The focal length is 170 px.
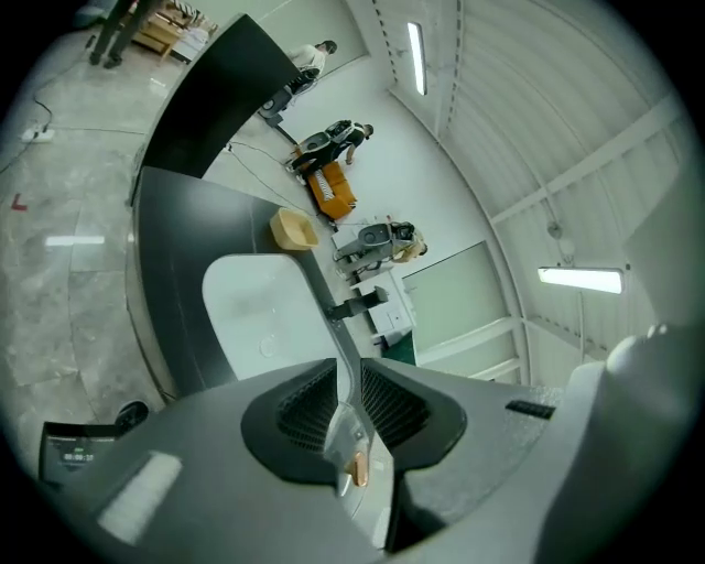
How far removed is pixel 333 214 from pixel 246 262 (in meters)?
3.058

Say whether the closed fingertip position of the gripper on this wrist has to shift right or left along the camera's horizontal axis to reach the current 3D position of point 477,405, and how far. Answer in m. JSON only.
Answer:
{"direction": "right", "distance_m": 0.036}

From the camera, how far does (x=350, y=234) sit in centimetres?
302.3

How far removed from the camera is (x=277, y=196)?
2007 mm

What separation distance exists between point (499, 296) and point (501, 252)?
34.38 inches

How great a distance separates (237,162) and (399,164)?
113.05 inches

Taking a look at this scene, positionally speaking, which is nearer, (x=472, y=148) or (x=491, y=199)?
(x=472, y=148)

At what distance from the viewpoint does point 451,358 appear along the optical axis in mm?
2948

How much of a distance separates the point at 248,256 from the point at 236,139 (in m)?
2.541

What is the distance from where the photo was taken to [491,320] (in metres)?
2.727

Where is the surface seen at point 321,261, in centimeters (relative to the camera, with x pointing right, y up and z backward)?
(-41.5, 24.4, -236.6)

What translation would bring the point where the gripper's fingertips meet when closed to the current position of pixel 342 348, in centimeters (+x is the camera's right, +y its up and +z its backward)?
(-3.3, -17.2, -40.0)

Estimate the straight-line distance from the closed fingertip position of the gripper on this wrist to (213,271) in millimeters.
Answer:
290

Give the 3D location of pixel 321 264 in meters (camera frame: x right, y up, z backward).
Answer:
(-0.408, 0.192, -2.323)

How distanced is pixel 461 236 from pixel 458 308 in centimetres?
141.8

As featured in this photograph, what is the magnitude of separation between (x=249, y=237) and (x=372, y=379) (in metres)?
0.388

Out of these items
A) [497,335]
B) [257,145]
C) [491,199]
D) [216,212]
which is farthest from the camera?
[497,335]

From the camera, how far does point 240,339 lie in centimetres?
36.5

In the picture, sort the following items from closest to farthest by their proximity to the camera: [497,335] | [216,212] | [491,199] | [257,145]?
[216,212] → [257,145] → [491,199] → [497,335]

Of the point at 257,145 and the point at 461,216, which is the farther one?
the point at 461,216

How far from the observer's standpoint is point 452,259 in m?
2.895

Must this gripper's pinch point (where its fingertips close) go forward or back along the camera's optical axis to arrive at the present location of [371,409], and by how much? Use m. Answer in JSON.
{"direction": "back", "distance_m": 0.022}

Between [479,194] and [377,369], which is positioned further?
[479,194]

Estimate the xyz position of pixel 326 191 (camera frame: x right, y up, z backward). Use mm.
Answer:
(-425, 1597, -2818)

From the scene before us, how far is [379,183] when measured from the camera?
3074mm

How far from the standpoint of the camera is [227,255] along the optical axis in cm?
28.0

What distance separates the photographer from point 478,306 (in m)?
2.800
